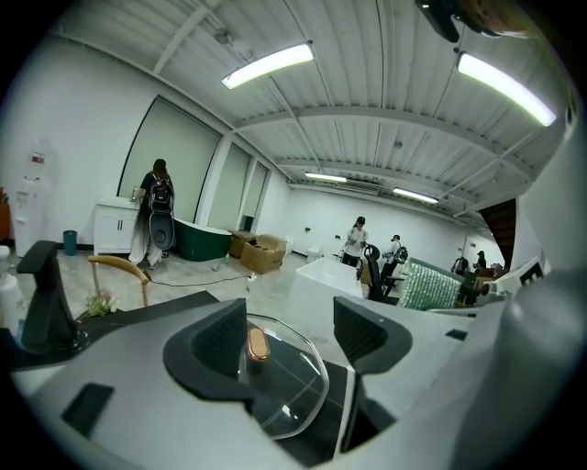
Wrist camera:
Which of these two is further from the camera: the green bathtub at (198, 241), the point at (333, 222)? the point at (333, 222)
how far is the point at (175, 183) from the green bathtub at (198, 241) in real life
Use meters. 1.252 meters
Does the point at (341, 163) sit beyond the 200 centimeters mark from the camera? yes
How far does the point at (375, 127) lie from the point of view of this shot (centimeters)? 176.4 centimeters
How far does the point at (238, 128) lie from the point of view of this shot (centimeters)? 248.5 centimeters
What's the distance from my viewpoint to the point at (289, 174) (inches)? 189.9 inches
